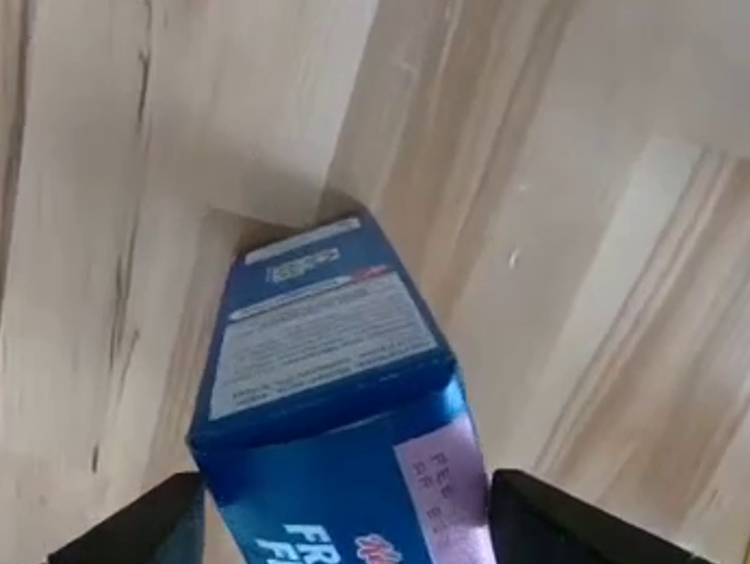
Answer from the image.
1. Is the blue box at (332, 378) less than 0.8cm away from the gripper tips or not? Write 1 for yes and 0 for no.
0
